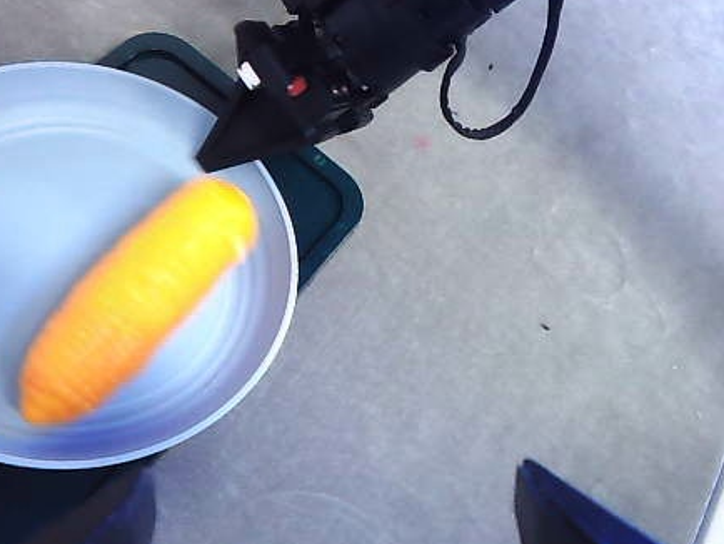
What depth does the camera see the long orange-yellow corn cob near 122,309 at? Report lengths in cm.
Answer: 32.5 cm from the camera.
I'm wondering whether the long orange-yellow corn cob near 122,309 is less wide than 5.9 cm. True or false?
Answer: True.
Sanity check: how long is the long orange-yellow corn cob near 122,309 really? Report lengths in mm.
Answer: Approximately 142 mm.
